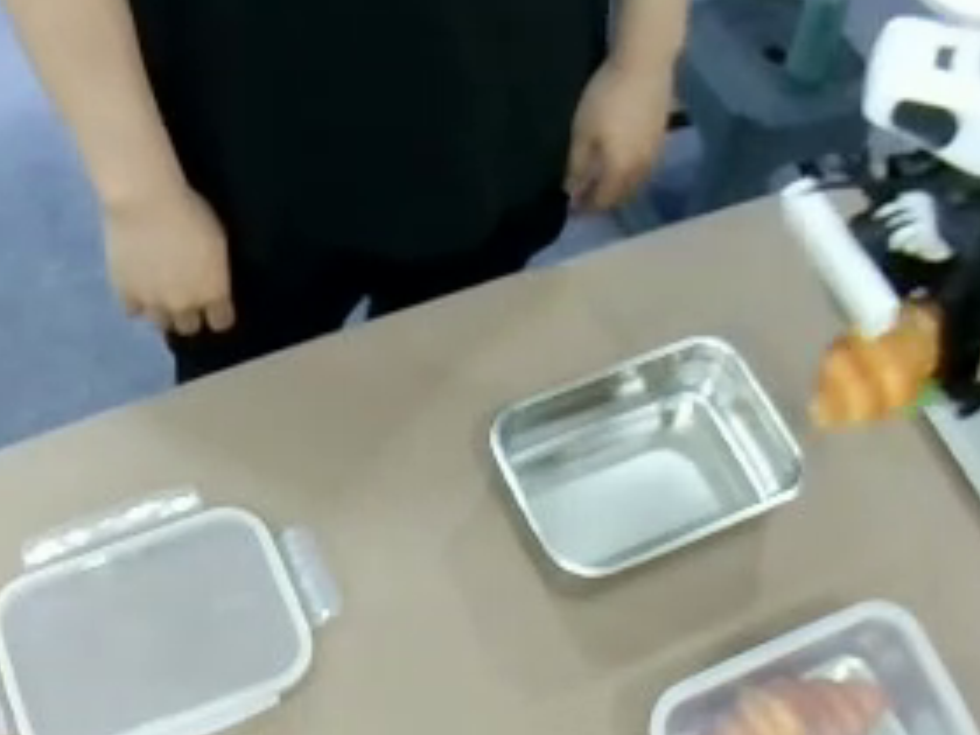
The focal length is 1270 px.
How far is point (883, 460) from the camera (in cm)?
84.0
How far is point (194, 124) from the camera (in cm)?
79.5
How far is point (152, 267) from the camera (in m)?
0.802
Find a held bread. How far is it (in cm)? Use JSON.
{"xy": [866, 365], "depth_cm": 61.2}
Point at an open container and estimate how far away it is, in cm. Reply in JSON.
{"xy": [645, 453], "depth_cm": 84.1}
